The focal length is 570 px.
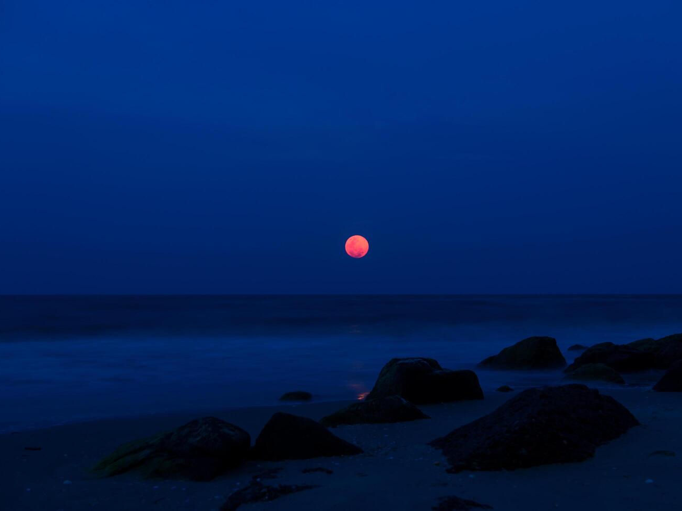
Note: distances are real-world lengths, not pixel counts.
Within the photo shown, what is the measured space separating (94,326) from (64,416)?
103 feet

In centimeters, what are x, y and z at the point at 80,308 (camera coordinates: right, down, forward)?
(-3151, 643, 6933)

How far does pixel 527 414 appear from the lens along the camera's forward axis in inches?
193

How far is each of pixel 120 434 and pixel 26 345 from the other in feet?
70.0

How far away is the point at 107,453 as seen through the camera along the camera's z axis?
20.9 feet

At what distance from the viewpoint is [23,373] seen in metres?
15.9

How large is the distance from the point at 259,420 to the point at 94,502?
12.7 feet

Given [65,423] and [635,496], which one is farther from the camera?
[65,423]

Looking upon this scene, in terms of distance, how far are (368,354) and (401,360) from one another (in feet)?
37.1

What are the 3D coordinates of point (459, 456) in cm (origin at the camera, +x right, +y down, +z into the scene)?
(102, 173, 483)

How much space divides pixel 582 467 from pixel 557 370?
32.6ft

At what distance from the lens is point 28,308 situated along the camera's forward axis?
6790 cm

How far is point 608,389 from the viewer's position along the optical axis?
10051 millimetres

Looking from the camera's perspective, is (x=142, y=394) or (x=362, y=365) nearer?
(x=142, y=394)

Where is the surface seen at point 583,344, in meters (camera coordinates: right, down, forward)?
(10.14, 3.75, 23.42)

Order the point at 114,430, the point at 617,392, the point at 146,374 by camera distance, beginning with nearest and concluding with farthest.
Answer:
the point at 114,430 → the point at 617,392 → the point at 146,374

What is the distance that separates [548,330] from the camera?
32.2 m

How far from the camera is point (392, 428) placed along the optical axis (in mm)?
6689

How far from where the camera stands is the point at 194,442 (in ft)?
17.0

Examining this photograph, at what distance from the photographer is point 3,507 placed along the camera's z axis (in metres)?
4.75

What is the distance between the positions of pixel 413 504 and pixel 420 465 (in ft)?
3.41

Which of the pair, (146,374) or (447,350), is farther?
(447,350)

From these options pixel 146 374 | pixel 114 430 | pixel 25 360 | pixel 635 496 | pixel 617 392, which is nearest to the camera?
pixel 635 496
